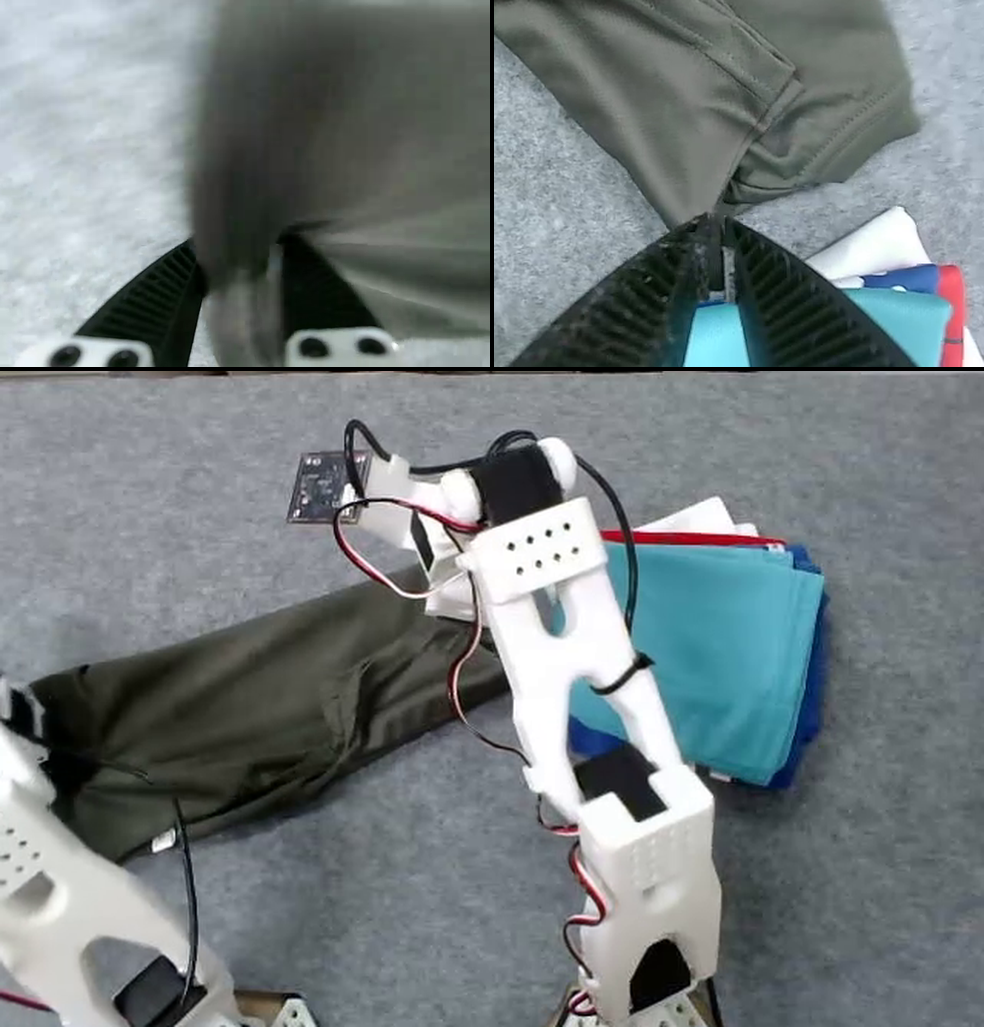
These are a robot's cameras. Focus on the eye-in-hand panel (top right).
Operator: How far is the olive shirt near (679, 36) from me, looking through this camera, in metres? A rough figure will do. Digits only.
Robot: 0.20
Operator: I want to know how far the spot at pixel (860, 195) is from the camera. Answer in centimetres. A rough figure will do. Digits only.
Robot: 26
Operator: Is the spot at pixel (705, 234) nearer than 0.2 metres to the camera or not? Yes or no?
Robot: Yes
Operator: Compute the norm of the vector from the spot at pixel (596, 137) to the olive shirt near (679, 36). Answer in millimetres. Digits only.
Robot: 55
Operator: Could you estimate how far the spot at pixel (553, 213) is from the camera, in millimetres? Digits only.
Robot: 237
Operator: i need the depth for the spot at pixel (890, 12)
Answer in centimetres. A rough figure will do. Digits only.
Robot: 23
